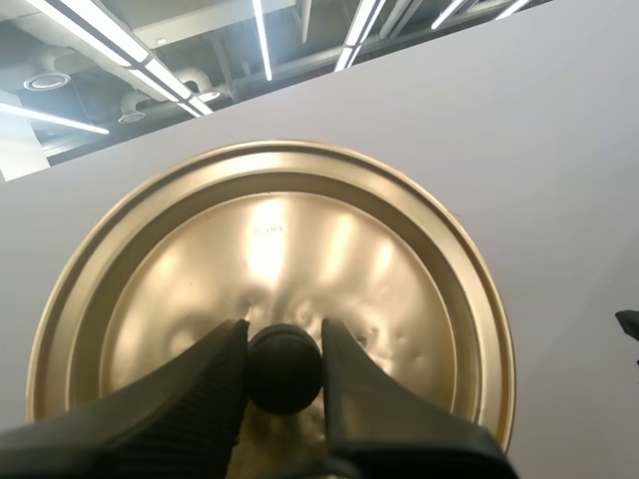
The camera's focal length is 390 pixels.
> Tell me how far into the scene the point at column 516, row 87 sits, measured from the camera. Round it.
Somewhere near 0.50 m.
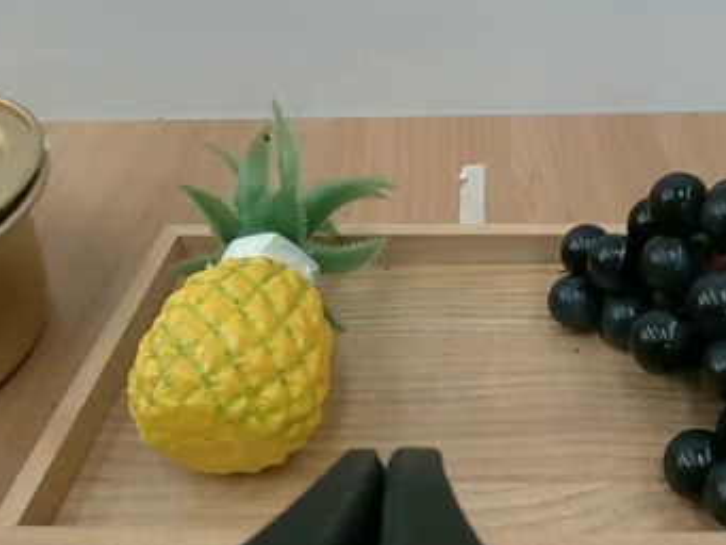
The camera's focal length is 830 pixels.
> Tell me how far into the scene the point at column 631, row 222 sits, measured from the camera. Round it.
Somewhere near 0.29 m.
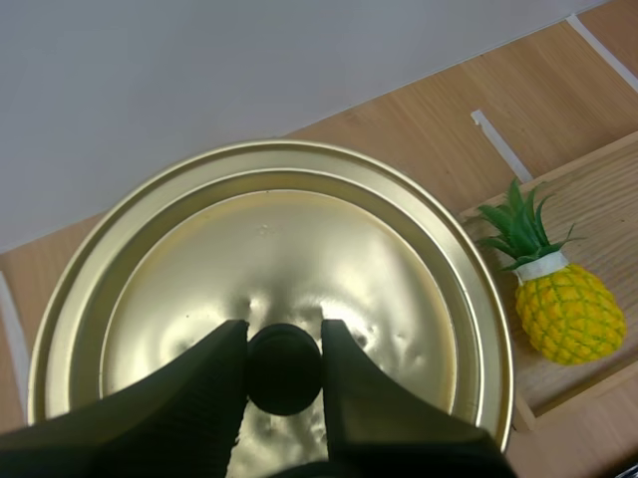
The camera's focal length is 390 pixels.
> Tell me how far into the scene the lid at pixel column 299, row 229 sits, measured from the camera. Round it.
Somewhere near 0.16 m.
